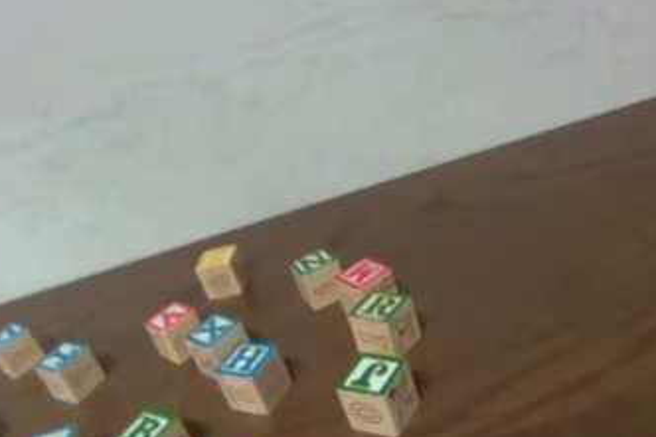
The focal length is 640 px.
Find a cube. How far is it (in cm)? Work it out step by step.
Pixel: (376, 388)
Edges: (378, 354), (378, 434)
Size in the image = 434 - 354 = 80 px
Physical size ≈ 4.1 cm
Depth = focal length * physical size / size in the image = 640 * 4.1 / 80 = 32.8 cm
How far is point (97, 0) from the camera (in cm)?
51.9
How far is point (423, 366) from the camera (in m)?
0.377
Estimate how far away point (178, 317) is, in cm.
45.0
